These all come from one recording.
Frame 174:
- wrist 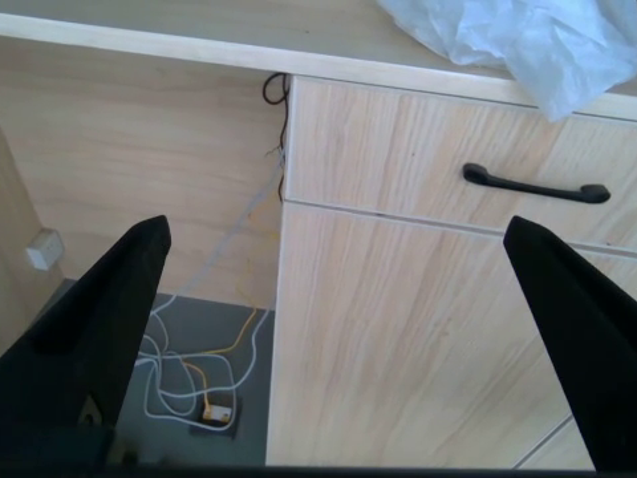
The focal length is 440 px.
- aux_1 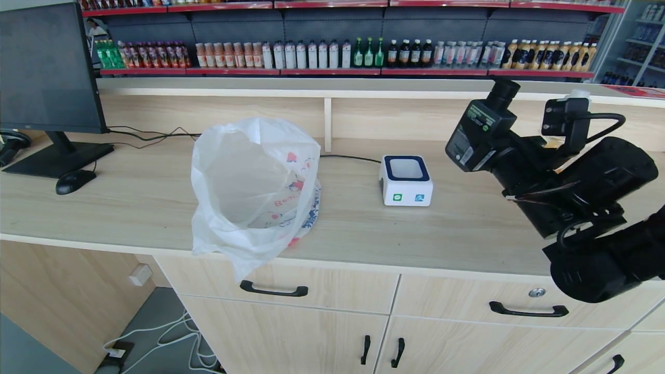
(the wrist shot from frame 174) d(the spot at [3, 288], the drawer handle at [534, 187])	121.0 centimeters
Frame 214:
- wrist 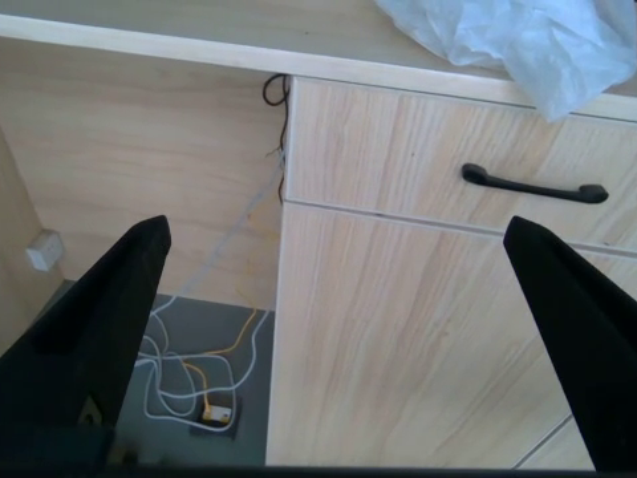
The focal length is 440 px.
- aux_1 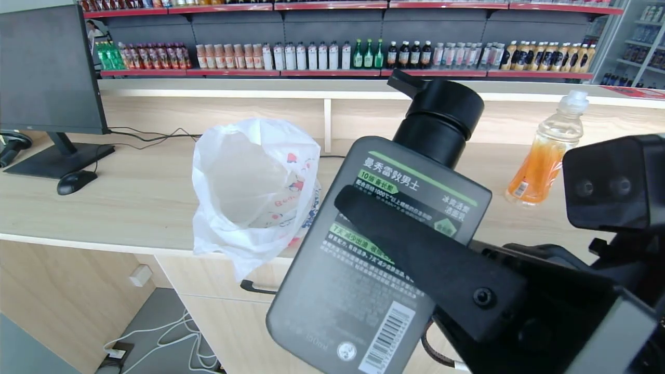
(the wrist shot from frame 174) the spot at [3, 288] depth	107.3 centimeters
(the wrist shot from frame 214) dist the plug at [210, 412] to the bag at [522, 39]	104.5 centimeters
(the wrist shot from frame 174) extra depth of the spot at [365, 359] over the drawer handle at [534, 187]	21.7 centimeters
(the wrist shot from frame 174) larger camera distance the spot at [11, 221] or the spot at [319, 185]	The spot at [11, 221]
